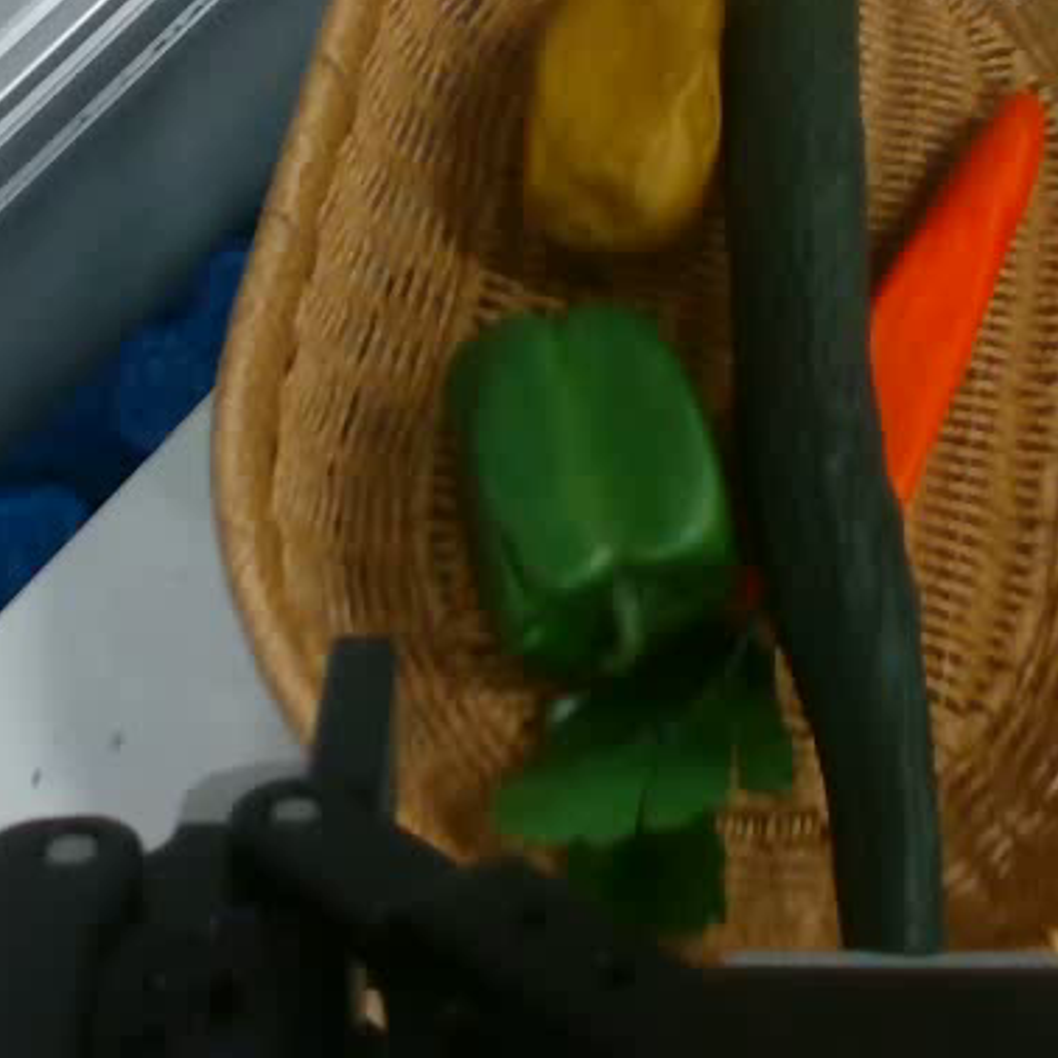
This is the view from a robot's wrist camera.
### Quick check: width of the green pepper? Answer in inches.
2.4

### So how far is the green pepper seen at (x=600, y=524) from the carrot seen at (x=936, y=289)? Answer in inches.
5.0

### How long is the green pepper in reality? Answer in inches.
3.4

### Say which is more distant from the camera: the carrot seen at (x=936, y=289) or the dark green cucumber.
carrot

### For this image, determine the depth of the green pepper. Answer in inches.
15.3

